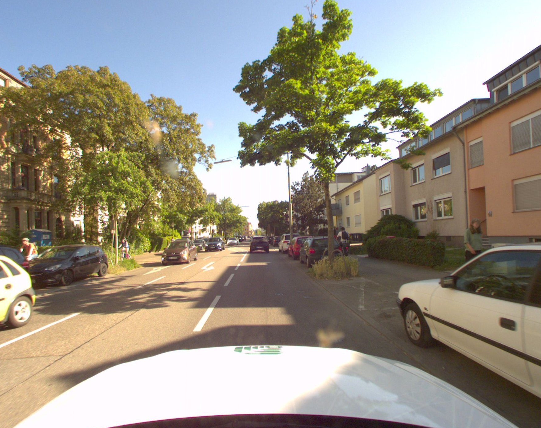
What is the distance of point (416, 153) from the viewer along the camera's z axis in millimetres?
9117

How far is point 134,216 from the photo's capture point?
2476 centimetres

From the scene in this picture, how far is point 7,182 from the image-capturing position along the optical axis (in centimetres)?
2220

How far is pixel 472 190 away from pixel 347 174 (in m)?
38.7

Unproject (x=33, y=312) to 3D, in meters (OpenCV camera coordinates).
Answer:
(-4.68, 1.91, 5.53)

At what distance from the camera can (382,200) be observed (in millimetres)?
30772

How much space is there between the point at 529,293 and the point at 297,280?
7.86 meters

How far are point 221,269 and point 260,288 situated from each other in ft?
17.9

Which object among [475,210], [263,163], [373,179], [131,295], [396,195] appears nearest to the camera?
[131,295]

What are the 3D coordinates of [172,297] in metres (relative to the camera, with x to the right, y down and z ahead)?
(-2.54, 2.12, 7.45)

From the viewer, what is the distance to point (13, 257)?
545cm

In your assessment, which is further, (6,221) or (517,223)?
(6,221)

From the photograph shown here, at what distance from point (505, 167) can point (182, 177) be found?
903 inches

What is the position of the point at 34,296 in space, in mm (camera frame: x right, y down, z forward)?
(-4719, 1618, 5606)

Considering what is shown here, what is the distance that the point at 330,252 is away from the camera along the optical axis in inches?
434

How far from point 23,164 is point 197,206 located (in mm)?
14821

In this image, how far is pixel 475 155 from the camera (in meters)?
19.6

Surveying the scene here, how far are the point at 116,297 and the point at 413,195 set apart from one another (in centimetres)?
2533

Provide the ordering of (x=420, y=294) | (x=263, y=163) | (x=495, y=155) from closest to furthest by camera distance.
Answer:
(x=420, y=294)
(x=263, y=163)
(x=495, y=155)

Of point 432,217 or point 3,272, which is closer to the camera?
point 3,272

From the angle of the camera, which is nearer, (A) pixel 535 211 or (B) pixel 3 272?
(B) pixel 3 272

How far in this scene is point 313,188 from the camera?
1876 inches

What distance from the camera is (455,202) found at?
21294 millimetres
